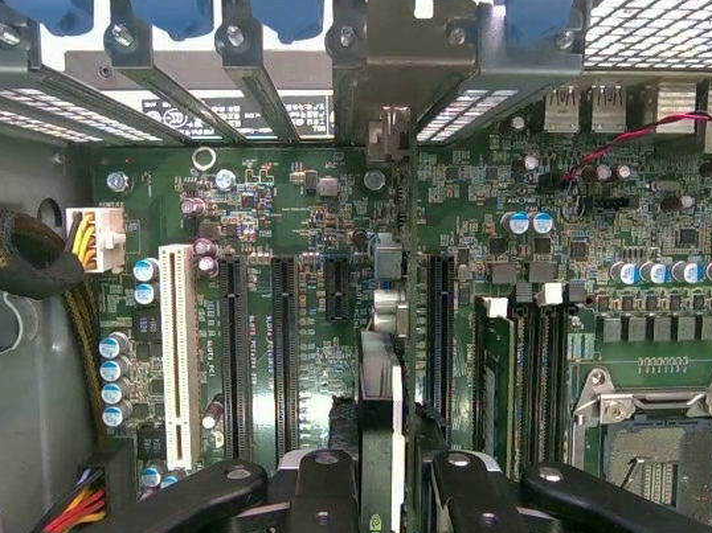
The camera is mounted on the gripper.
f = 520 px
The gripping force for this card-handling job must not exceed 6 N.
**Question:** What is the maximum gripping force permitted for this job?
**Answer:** The maximum permitted gripping force is 6 N.

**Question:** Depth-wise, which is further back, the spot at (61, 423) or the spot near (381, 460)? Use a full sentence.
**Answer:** Of the spot at (61, 423) and the spot near (381, 460), the more distant from the viewpoint is the spot at (61, 423).

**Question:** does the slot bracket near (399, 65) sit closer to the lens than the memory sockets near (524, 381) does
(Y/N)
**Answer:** Y

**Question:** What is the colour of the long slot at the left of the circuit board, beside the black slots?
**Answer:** The long slot at the left is white or cream.

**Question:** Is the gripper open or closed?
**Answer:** Closed on a card.

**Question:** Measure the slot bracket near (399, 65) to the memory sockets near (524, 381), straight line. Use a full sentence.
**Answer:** As the crow flies, the slot bracket near (399, 65) to the memory sockets near (524, 381) is 15.9 centimeters.

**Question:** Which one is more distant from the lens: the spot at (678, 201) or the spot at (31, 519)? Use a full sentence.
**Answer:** Between the spot at (31, 519) and the spot at (678, 201), the one that lies farther from the camera is the spot at (678, 201).

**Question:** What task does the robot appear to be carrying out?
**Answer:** The robot appears to be inserting an expansion card into a computer or removing one from it.

